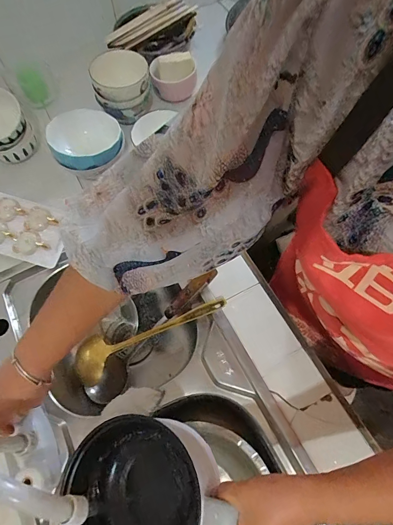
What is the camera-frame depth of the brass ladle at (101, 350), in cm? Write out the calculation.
Edge pixels: (82, 383), (222, 298)
Real size across the line of sight ~ 30.7 cm
Size in pixels = sqrt((222 - 82)**2 + (383 - 298)**2) = 164 px
Focal length ~ 340 px
Distance from the camera = focal length * real size / size in pixels = 340 * 30.7 / 164 = 63.6 cm
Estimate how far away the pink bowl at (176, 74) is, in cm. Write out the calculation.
Edge pixels: (173, 52), (173, 103)
Real size across the line of sight ~ 11.8 cm
Size in pixels = 103 - 52 = 51 px
Distance from the camera = focal length * real size / size in pixels = 340 * 11.8 / 51 = 78.7 cm
